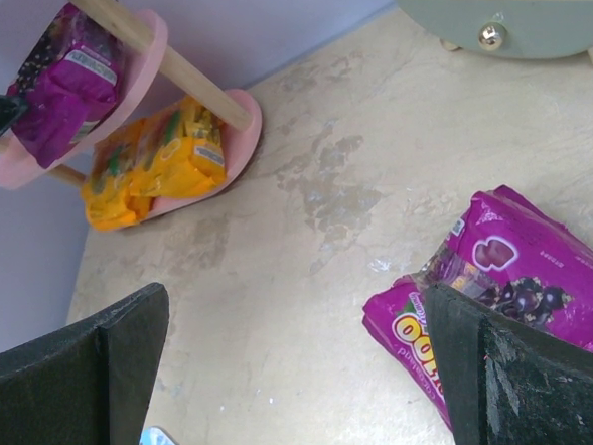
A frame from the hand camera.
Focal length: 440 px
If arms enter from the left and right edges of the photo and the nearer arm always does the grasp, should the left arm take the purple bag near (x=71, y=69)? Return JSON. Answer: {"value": "yes"}
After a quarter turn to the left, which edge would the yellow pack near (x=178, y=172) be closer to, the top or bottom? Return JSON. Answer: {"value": "bottom"}
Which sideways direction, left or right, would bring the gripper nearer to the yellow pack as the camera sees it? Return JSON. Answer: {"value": "left"}
